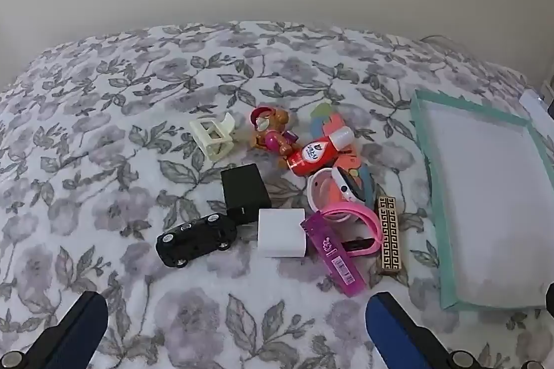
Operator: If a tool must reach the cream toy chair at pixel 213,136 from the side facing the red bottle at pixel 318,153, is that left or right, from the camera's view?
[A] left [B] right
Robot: [B] right
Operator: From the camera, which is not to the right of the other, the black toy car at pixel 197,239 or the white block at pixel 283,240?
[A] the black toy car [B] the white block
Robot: [A] the black toy car
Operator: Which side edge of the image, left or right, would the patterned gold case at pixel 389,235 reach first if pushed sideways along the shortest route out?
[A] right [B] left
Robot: [A] right
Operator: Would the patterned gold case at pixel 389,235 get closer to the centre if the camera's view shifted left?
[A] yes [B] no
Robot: [B] no
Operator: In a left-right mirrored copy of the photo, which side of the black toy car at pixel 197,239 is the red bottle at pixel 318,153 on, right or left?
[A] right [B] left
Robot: [B] left
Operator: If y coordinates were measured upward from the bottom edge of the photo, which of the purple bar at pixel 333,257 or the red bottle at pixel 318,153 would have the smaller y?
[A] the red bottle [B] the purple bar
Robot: [B] the purple bar
